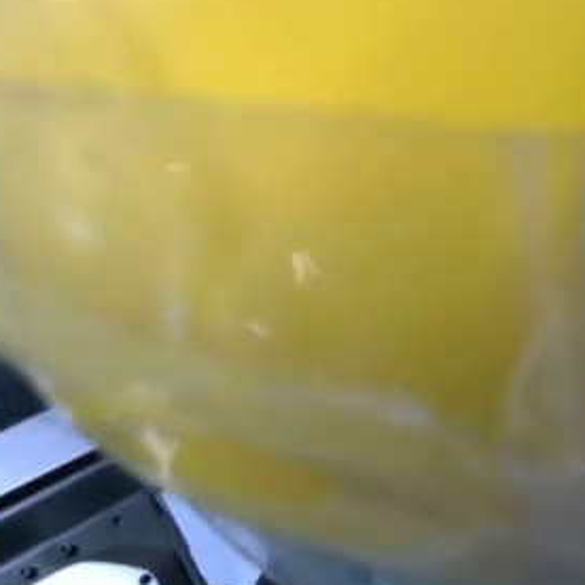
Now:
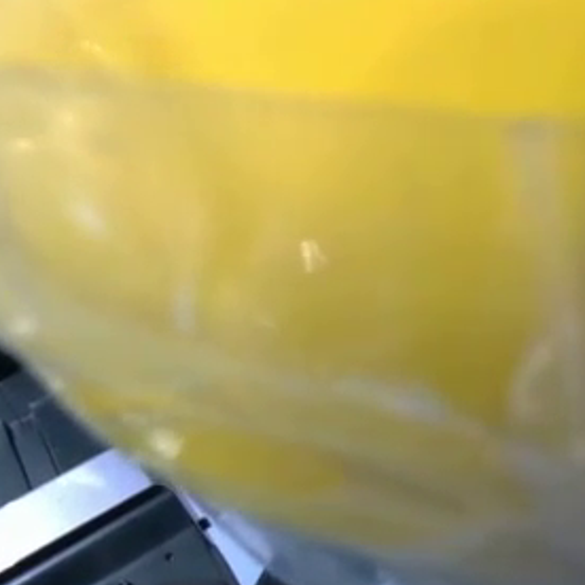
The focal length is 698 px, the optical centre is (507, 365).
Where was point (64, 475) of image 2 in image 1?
[8, 430]
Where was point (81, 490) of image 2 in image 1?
[26, 447]
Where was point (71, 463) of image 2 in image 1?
[16, 417]
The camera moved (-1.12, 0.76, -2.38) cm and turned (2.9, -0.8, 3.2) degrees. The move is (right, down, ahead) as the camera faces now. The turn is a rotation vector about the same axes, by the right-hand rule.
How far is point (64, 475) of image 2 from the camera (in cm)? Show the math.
Same point in image 1: (8, 430)
Lens distortion: small
With the camera's turn undone = (8, 430) rotated by (-2.9, 0.8, -3.2) degrees = (25, 492)
Disparity in x = 25 - 64 = -39 px
Pixels from centre = 25 - 507 = -482 px
Depth = (focal length * move right - pixels from centre * move ahead) / disparity = (698 * (-1.12) - (-482) * (-2.38)) / (-39) = (-781.76 - 1147.16) / (-39) = -1928.92 / (-39) = 49.5 cm
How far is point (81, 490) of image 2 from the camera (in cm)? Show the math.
Same point in image 1: (26, 447)
Lens distortion: small
With the camera's turn undone = (26, 447) rotated by (-2.9, 0.8, -3.2) degrees = (43, 509)
Disparity in x = 43 - 81 = -38 px
Pixels from centre = 43 - 507 = -464 px
Depth = (focal length * move right - pixels from centre * move ahead) / disparity = (698 * (-1.12) - (-464) * (-2.38)) / (-38) = (-781.76 - 1104.32) / (-38) = -1886.08 / (-38) = 49.6 cm
